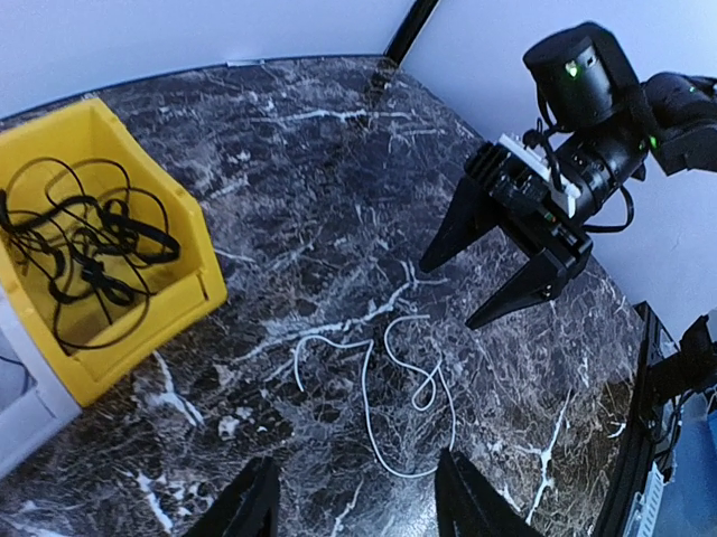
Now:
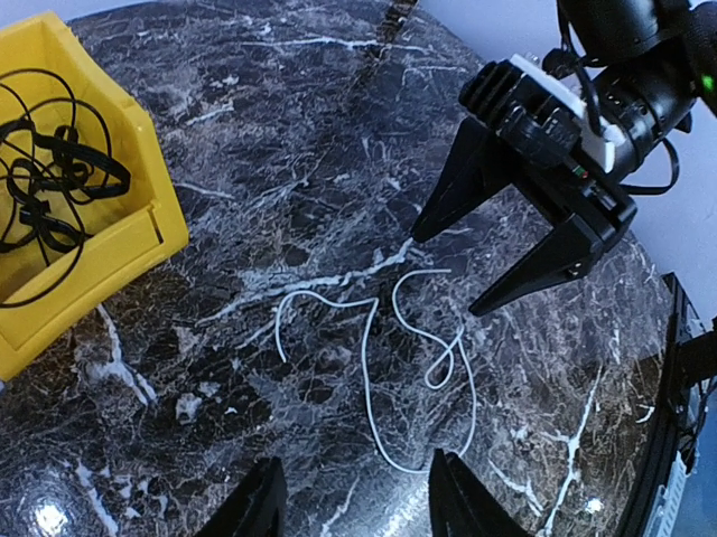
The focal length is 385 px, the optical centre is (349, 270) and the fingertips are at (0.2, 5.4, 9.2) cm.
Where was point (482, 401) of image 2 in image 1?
[461, 420]
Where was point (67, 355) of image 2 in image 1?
[128, 387]
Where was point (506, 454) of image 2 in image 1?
[484, 464]
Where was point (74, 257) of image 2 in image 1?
[143, 310]
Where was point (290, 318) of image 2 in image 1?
[305, 357]
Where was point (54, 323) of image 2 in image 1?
[128, 362]
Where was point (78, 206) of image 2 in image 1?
[140, 270]
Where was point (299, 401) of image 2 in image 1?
[314, 421]
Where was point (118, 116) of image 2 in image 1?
[173, 203]
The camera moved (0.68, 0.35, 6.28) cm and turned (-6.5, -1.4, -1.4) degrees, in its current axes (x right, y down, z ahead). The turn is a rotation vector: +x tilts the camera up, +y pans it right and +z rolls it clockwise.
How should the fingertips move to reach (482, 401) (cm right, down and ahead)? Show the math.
In image 1: (461, 420)
Lens distortion: too large to triangulate
Depth by eye ~ 24.5 cm
Right of the camera ~ 9.2 cm
Down from the camera ~ 9.1 cm
Offset = (right, down, depth) - fingertips = (9.2, 9.1, 24.5) - (0.2, 5.4, 9.2) = (9.0, 3.7, 15.3) cm
Between the fingers? no
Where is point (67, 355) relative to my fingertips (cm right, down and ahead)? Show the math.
In image 1: (128, 387)
Lens distortion: too large to triangulate
Depth by eye ~ 15.7 cm
Right of the camera ~ -14.4 cm
Down from the camera ~ 4.4 cm
Offset = (right, down, depth) - fingertips = (-14.4, 4.4, 15.7) - (0.2, 5.4, 9.2) = (-14.6, -1.0, 6.5) cm
Between the fingers? no
